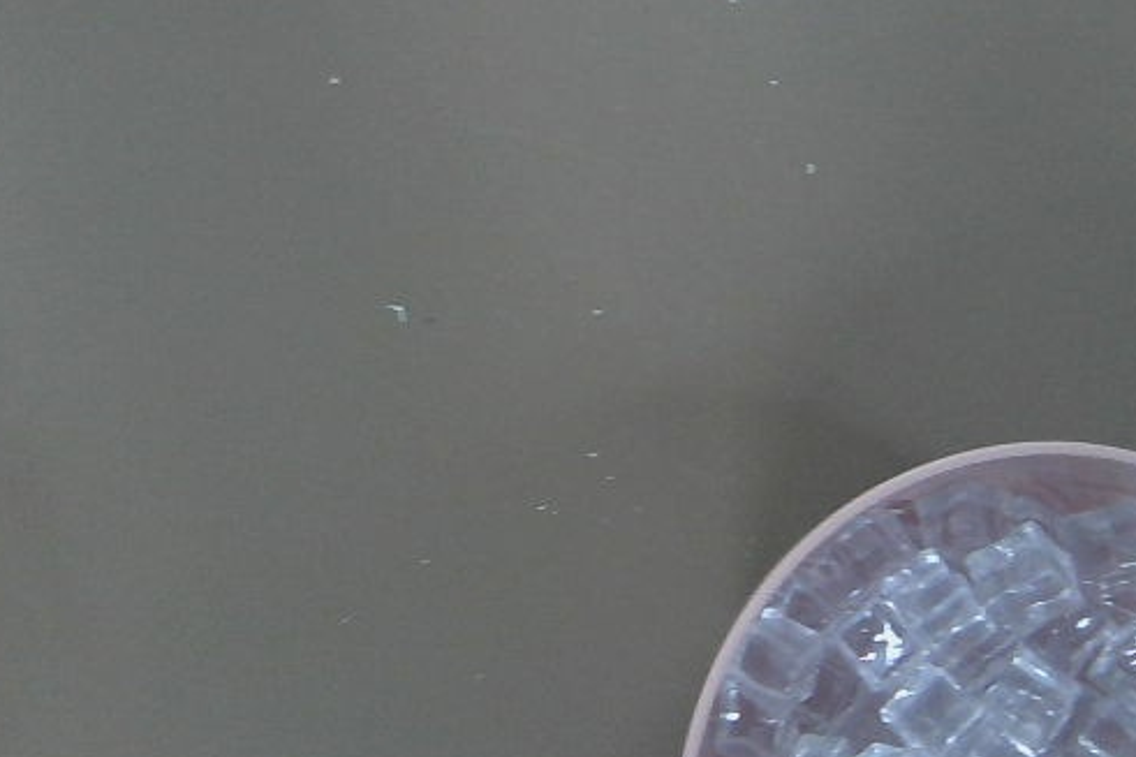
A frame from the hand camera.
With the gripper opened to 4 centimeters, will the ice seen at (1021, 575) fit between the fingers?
Yes
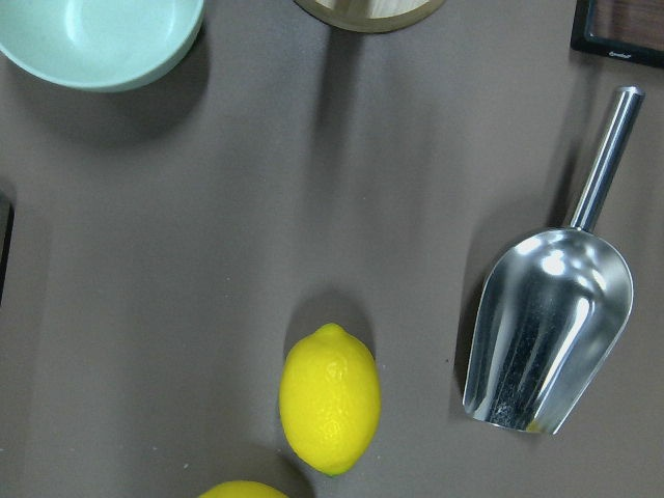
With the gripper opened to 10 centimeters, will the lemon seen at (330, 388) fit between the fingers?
Yes
